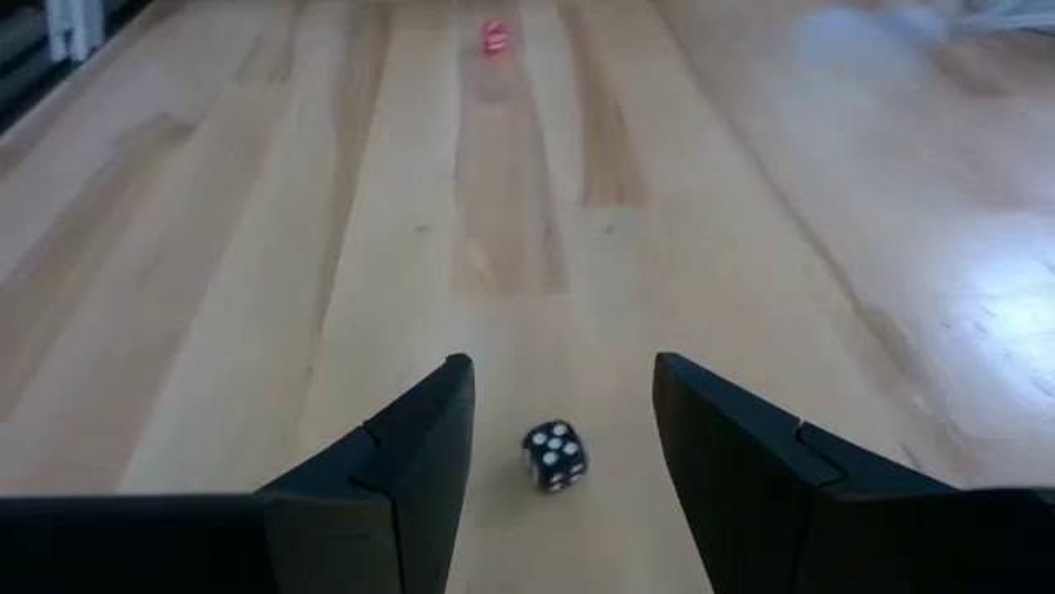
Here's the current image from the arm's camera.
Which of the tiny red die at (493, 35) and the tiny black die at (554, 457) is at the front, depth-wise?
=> It looks like the tiny black die is nearer.
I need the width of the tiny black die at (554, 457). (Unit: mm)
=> Maybe 15 mm.
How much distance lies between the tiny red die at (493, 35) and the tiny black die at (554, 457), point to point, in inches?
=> About 11.2 in apart.
